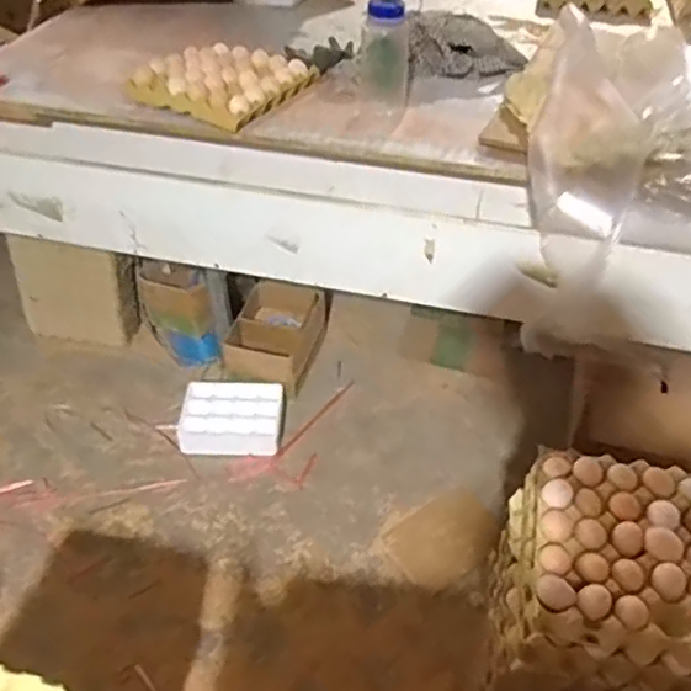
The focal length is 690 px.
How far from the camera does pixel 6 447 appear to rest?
1.655 meters

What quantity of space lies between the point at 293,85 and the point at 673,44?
2.262ft

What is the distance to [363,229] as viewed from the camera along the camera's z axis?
1.201m

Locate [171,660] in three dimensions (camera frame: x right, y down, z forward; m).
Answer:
(-0.326, 0.592, 1.286)

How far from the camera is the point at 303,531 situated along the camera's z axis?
1.503 meters

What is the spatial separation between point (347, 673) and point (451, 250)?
80.6 cm

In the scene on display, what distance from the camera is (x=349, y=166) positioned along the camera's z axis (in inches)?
52.80

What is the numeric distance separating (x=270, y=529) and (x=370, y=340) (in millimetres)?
684

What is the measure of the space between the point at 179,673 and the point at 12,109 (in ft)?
3.711

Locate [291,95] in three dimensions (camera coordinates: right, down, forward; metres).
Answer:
(-0.107, -0.497, 1.394)

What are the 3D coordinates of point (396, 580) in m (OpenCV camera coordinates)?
(0.105, 0.487, 1.412)

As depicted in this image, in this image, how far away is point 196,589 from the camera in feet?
4.547

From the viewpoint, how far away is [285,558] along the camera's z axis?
1450mm

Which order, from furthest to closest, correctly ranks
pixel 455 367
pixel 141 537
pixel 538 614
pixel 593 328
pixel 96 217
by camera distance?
pixel 455 367 → pixel 141 537 → pixel 96 217 → pixel 593 328 → pixel 538 614

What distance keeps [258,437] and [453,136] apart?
0.828 metres

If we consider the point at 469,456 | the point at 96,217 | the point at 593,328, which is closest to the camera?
the point at 593,328

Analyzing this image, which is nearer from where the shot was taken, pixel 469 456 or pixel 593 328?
pixel 593 328

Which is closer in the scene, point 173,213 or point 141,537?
point 173,213

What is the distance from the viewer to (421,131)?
1.316 metres

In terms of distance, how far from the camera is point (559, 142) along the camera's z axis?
1.124 m

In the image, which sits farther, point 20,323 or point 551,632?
point 20,323

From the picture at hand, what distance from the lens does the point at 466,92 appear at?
1.440 metres

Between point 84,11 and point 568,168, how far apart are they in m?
1.312
